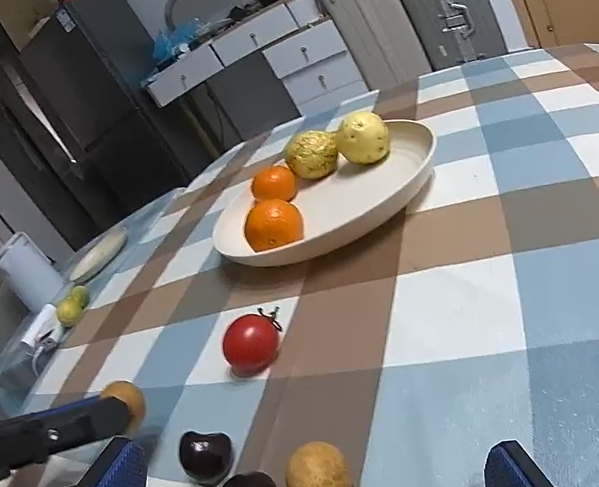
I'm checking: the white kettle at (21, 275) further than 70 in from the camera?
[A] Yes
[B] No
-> [B] No
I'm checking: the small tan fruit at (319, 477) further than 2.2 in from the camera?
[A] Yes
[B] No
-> [A] Yes
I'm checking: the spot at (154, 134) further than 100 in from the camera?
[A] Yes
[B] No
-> [B] No
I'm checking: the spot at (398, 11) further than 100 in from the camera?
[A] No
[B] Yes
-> [A] No
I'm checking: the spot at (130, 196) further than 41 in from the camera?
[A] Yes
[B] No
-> [A] Yes
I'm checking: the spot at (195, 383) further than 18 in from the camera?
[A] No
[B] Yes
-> [A] No
